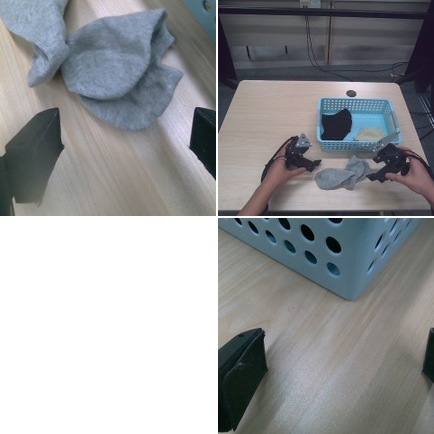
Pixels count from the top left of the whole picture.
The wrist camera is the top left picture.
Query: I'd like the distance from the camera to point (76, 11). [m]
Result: 0.173 meters from the camera.
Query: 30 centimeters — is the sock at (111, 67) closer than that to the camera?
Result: yep
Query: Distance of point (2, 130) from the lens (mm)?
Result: Somewhere near 164 millimeters.
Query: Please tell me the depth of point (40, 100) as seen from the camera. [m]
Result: Point (40, 100) sits about 0.164 meters away.
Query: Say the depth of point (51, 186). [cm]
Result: That's 15.2 centimeters.
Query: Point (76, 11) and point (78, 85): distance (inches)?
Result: Somewhere around 3.3 inches.
